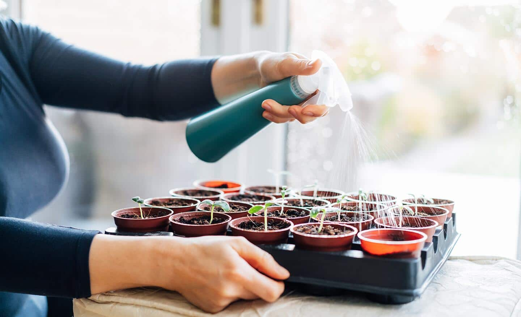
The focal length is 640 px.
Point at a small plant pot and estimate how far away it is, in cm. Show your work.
Pixel: (390, 243)
Opposite edges: (360, 240), (424, 244)
Size in the image = √((424 - 360)² + (244 - 240)²) = 64 px
Physical size ≈ 6.4 cm
Distance = focal length × physical size / size in the image = 640 × 6.4 / 64 = 64.0 cm
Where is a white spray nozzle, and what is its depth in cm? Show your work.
Pixel: (326, 85)
Opposite edges: (311, 54), (344, 111)
Size in the image = √((344 - 311)² + (111 - 54)²) = 66 px
Physical size ≈ 7.4 cm
Distance = focal length × physical size / size in the image = 640 × 7.4 / 66 = 71.8 cm
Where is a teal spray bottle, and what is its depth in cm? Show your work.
Pixel: (250, 111)
Opposite edges: (187, 142), (341, 75)
Size in the image = √((341 - 187)² + (142 - 75)²) = 168 px
Physical size ≈ 20.1 cm
Distance = focal length × physical size / size in the image = 640 × 20.1 / 168 = 76.6 cm
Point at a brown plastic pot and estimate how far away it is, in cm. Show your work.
Pixel: (324, 239)
Opposite edges: (293, 239), (354, 238)
Size in the image = √((354 - 293)² + (239 - 238)²) = 61 px
Physical size ≈ 6.2 cm
Distance = focal length × physical size / size in the image = 640 × 6.2 / 61 = 65.0 cm
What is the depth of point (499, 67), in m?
0.96
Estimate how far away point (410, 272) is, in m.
0.62
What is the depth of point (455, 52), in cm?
100.0
